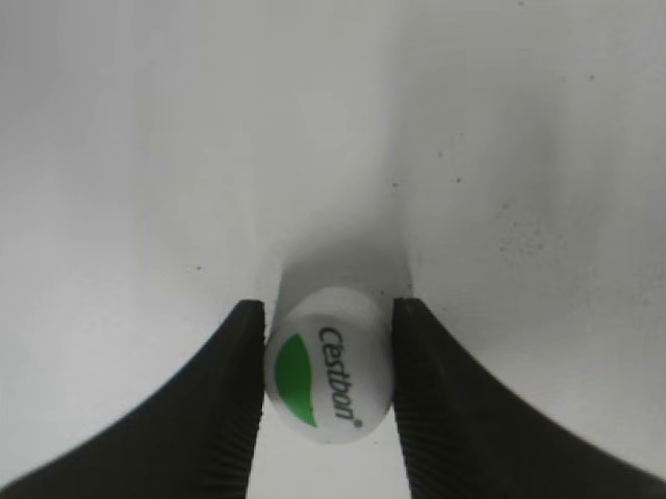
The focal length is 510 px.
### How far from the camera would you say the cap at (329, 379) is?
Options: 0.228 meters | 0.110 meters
0.110 meters

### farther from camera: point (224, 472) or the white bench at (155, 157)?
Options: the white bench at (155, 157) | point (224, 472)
the white bench at (155, 157)

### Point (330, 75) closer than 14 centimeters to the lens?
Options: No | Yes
Yes

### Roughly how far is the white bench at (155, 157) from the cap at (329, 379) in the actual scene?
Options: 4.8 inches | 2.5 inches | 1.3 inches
2.5 inches

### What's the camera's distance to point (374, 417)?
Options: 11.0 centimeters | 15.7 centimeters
11.0 centimeters

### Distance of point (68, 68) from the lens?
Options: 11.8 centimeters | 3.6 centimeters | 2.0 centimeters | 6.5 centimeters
11.8 centimeters

